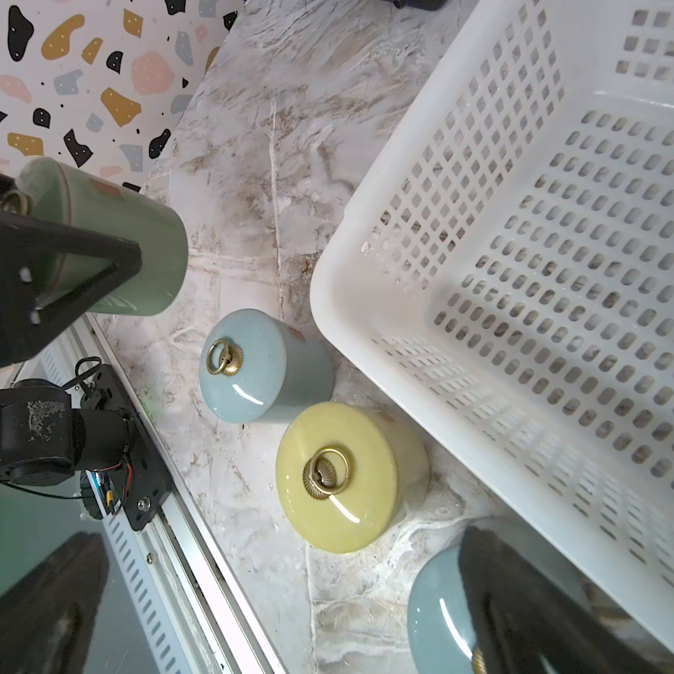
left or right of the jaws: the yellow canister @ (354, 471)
right
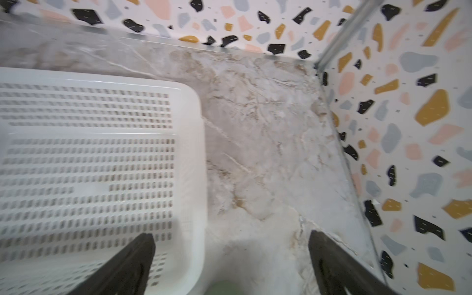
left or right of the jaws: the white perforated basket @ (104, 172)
left
